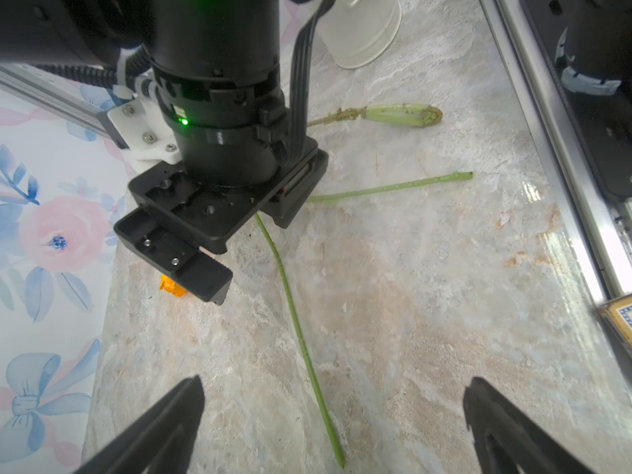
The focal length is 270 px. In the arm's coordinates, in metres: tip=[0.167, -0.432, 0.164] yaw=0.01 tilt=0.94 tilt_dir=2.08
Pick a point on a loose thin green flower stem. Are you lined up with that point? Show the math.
Loose thin green flower stem: at (285, 281)
Spot straight below the gripper: (437, 359)
Gap right in the image ≈ -0.154 m
Gap up in the image ≈ 0.072 m
Image right, in the arm's axes = (cos(yaw), sin(yaw)) = (cos(0.01), sin(0.01)) = (1.000, 0.010)
Image up, in the arm's axes = (-sin(yaw), cos(yaw)) = (-0.010, 1.000)
Move = gap right · image right + gap up · image up = -0.154 · (1.000, 0.010) + 0.072 · (-0.010, 1.000) = (-0.155, 0.070) m
New position = tip + move = (0.167, -0.432) + (-0.155, 0.070) = (0.012, -0.362) m
Distance to move = √((-0.155)² + 0.070²) = 0.170 m
Lined up (within 0.02 m)? 0.170 ≥ 0.02, so no
